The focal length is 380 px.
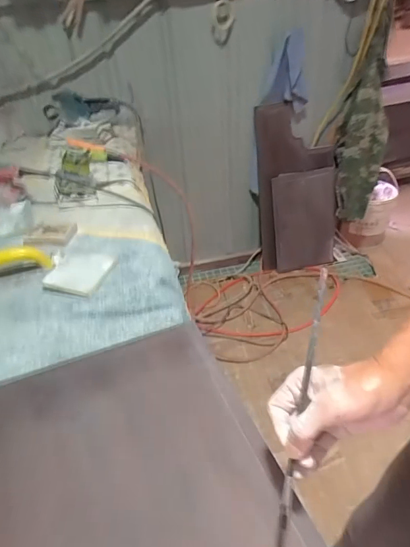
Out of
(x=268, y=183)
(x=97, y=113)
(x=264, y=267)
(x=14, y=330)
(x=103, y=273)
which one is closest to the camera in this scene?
(x=14, y=330)

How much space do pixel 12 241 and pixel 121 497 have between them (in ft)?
2.223

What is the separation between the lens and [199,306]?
1.828m

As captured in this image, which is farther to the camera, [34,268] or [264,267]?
[264,267]

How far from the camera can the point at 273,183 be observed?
1800 mm

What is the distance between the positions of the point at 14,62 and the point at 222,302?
1274 millimetres

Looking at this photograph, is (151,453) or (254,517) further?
(151,453)

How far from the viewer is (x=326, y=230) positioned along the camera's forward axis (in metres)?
2.060

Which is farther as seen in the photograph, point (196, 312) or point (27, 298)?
point (196, 312)

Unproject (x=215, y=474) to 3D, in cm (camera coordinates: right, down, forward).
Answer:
(1.2, 22.9, 43.3)

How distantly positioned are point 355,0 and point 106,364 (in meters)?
1.659

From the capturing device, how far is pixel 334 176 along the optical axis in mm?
1831

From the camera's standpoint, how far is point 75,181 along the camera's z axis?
1.003 meters

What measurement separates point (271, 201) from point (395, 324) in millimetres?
797

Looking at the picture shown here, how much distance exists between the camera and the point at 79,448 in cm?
44.3

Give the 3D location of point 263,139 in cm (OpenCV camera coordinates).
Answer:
(26.0, -59.7, 169.3)

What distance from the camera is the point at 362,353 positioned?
1534mm

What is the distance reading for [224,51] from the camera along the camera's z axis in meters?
1.551

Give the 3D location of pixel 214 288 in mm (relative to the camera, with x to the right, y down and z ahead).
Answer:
(49, 75, 1933)

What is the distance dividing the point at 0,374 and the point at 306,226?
1.722 meters

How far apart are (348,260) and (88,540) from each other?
1935 mm

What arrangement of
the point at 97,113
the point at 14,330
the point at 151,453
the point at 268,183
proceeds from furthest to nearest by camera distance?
the point at 268,183 → the point at 97,113 → the point at 14,330 → the point at 151,453

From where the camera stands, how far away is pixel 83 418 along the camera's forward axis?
47.4 centimetres
